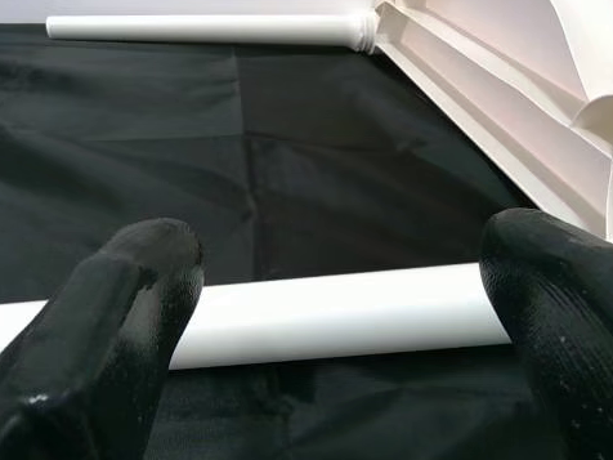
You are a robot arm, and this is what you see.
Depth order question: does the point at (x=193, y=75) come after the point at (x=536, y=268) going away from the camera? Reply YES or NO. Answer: YES
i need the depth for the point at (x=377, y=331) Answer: about 195 millimetres
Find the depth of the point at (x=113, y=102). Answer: about 409 millimetres
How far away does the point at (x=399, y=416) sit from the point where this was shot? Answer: about 178 millimetres
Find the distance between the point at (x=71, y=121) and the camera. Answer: about 368 millimetres
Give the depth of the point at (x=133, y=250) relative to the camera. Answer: about 77 millimetres
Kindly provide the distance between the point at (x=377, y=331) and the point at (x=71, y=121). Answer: about 286 millimetres
